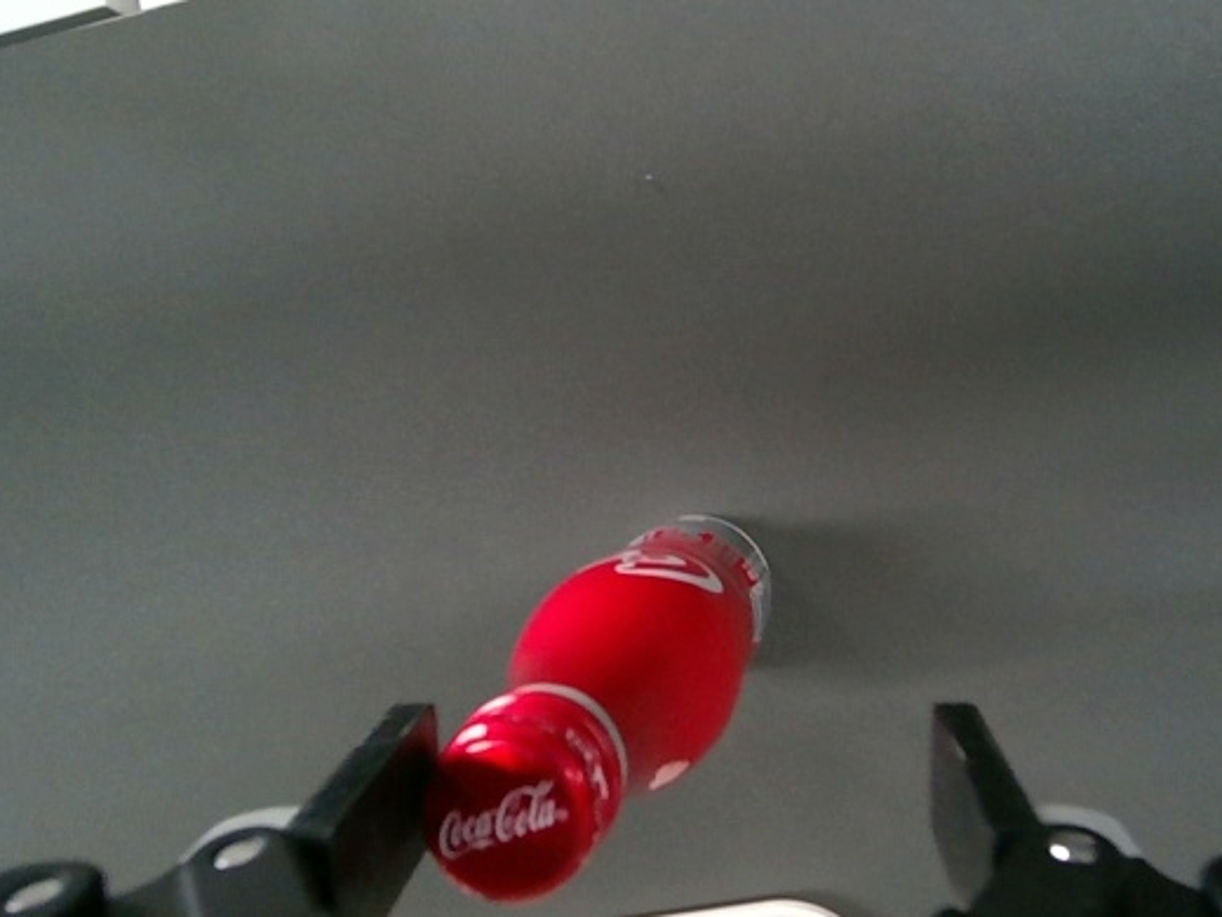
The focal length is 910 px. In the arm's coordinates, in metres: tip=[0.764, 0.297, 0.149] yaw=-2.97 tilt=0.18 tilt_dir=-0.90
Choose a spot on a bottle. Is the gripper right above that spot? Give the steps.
Bottle: pixel (605, 715)
Going straight down, the gripper lands at: (690, 697)
Offset right in the image: about -0.010 m
Offset up in the image: about 0.004 m
Image right, in the arm's axes = (cos(yaw), sin(yaw)) = (cos(-2.97), sin(-2.97)) = (-0.985, -0.171)
Image up, in the arm's axes = (-sin(yaw), cos(yaw)) = (0.171, -0.985)
Move = offset right * image right + offset up * image up = -0.010 * (-0.985, -0.171) + 0.004 * (0.171, -0.985) = (0.011, -0.002) m
New position = tip + move = (0.764, 0.297) + (0.011, -0.002) = (0.775, 0.295) m
Length of the move = sqrt(0.011^2 + (-0.002)^2) = 0.011 m
Lined up (within 0.02 m)? 0.011 < 0.02, so yes
